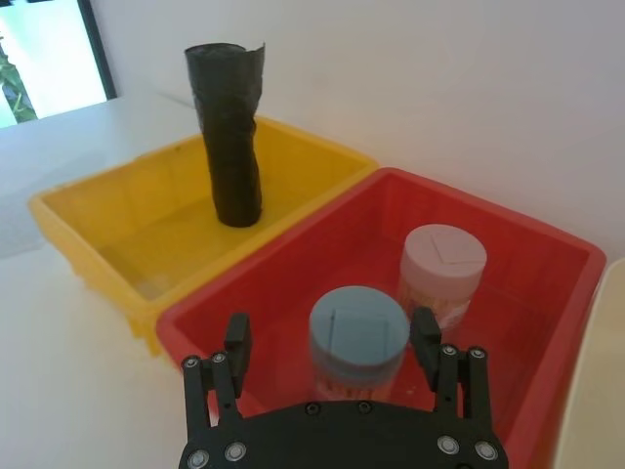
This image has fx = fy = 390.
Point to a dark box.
No dark box in view, so I can't say.

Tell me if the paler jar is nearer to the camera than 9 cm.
No.

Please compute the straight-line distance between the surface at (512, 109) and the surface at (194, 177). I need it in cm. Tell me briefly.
About 31 cm.

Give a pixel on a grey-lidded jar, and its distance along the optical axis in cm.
(358, 337), 19 cm

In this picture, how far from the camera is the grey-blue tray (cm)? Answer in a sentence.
This photo doesn't show any grey-blue tray.

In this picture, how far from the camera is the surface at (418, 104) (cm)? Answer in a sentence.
Its depth is about 35 cm.

